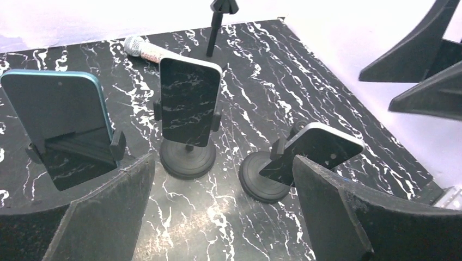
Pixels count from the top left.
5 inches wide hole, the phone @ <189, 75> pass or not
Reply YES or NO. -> YES
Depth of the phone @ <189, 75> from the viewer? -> 10.5 inches
